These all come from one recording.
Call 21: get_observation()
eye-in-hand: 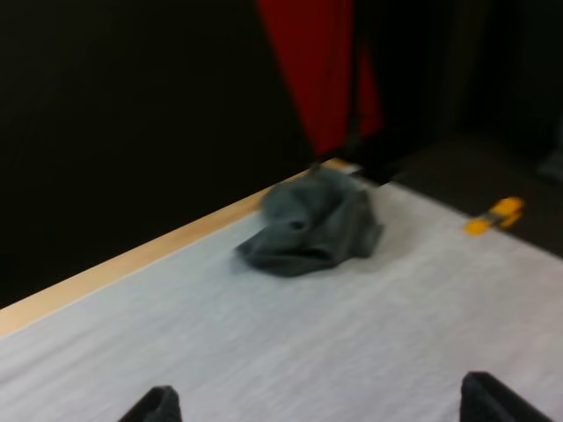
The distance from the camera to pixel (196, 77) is 94.1cm.
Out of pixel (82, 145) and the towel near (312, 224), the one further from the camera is pixel (82, 145).
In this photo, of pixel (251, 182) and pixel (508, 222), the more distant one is pixel (251, 182).
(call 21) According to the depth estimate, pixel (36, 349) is 53.7cm from the camera.
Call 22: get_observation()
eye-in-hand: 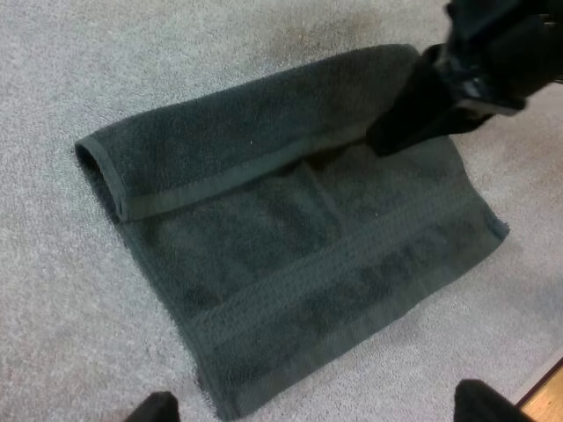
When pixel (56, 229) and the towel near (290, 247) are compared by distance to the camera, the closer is pixel (56, 229).
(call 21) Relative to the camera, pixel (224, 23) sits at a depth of 92.5cm.
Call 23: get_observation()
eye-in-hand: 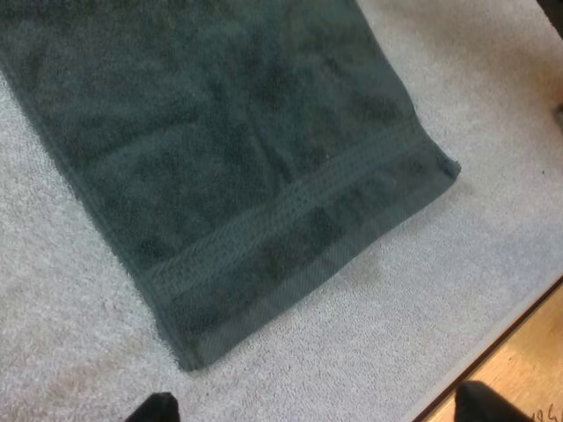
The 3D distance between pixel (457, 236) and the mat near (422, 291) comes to 6.0cm.
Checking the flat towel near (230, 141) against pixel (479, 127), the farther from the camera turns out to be pixel (479, 127).
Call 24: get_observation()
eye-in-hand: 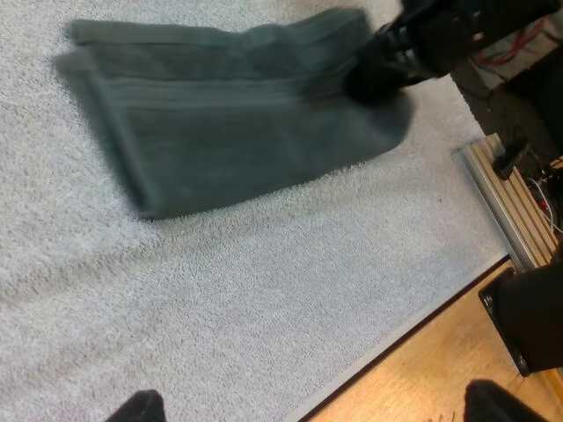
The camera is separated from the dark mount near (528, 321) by 46.5cm.
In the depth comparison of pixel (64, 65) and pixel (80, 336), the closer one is pixel (80, 336).
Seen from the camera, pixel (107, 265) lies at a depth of 30.2cm.
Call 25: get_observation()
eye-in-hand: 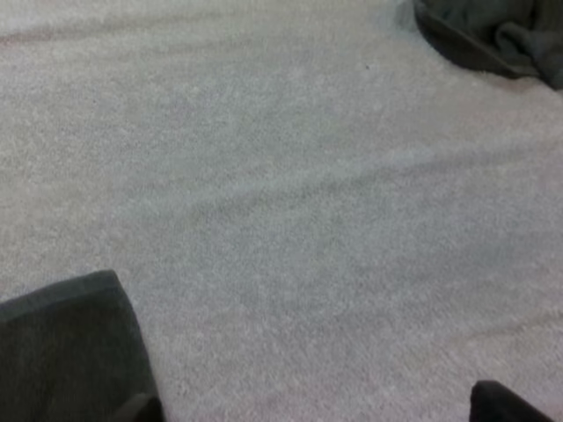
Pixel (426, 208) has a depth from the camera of 42.4cm.
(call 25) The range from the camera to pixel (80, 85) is 38.8cm.
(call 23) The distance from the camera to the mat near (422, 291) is 39.3cm.
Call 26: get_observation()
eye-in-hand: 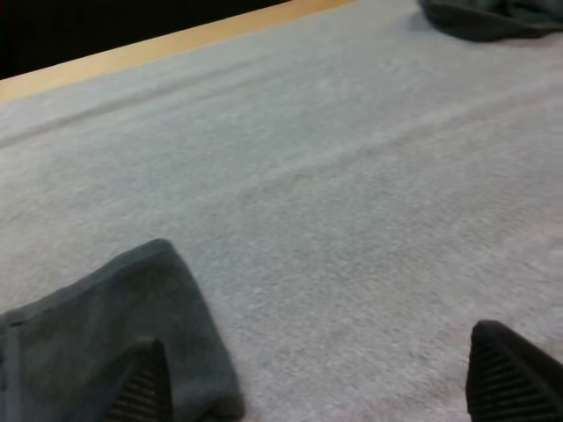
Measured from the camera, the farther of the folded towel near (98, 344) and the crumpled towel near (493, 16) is the crumpled towel.
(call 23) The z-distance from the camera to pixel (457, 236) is 42.2cm.
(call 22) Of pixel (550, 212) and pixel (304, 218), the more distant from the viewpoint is pixel (550, 212).
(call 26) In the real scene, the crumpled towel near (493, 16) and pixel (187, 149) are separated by 30.4cm, point to point.
